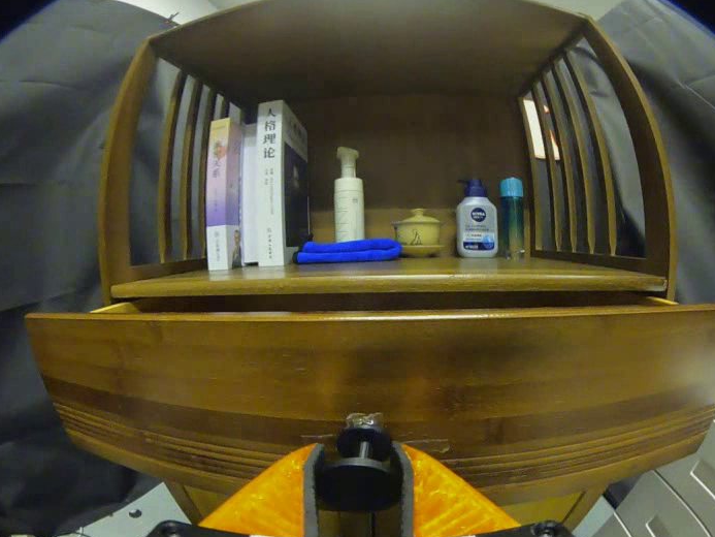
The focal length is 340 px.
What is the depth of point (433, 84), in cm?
46.5
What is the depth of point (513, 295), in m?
0.254
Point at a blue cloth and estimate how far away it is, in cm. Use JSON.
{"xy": [363, 250], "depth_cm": 43.6}
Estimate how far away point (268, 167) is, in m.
0.391
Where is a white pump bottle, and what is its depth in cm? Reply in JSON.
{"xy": [350, 198], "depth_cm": 47.3}
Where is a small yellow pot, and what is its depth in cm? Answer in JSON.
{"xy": [419, 227], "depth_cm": 48.3}
